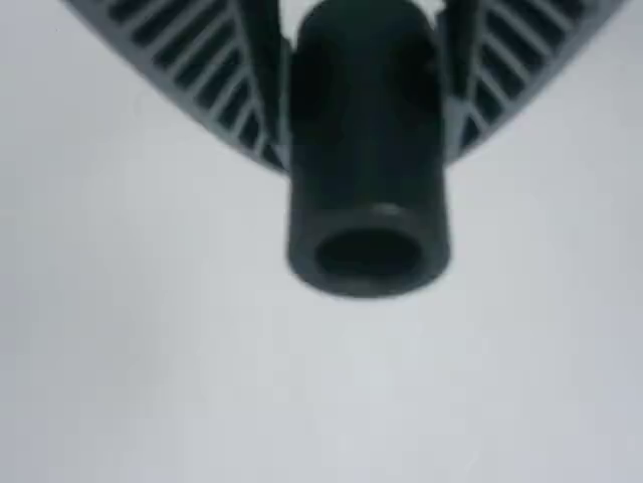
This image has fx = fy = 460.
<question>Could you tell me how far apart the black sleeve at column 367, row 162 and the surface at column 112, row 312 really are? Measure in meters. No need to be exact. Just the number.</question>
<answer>0.23</answer>
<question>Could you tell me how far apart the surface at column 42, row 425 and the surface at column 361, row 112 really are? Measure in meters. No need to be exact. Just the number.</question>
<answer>0.30</answer>
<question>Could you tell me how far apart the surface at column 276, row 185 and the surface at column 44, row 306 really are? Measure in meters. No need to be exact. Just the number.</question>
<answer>0.15</answer>
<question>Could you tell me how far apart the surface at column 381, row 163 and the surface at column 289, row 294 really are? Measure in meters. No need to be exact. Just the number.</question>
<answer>0.20</answer>
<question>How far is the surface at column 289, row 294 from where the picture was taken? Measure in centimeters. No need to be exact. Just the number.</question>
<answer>27</answer>
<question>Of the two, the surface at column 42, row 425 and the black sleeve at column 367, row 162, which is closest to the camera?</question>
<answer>black sleeve at column 367, row 162</answer>
